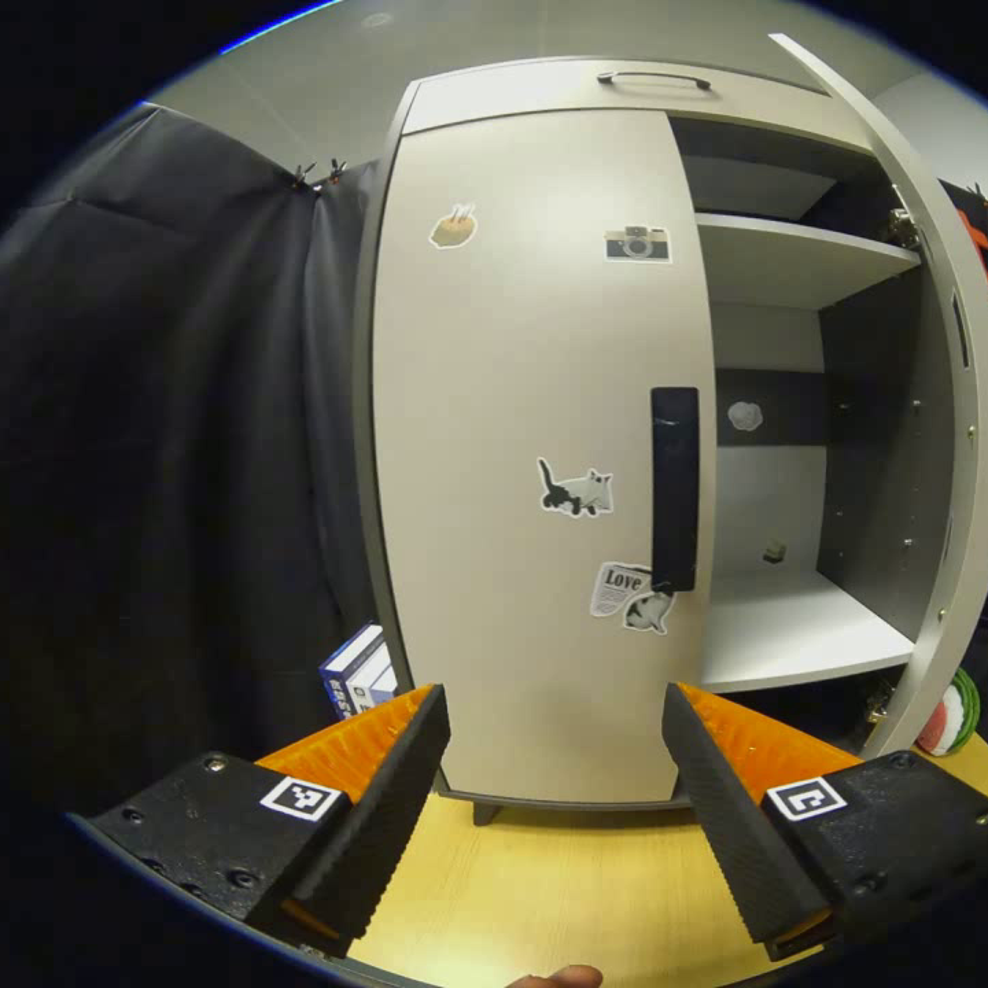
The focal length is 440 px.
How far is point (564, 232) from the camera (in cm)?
27.0
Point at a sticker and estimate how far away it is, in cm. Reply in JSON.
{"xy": [579, 496], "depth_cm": 31.0}
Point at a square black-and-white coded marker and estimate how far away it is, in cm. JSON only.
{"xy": [317, 797], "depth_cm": 5.9}
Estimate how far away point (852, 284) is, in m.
0.37
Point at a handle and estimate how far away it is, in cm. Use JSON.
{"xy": [671, 400], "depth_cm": 25.4}
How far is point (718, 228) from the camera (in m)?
0.29
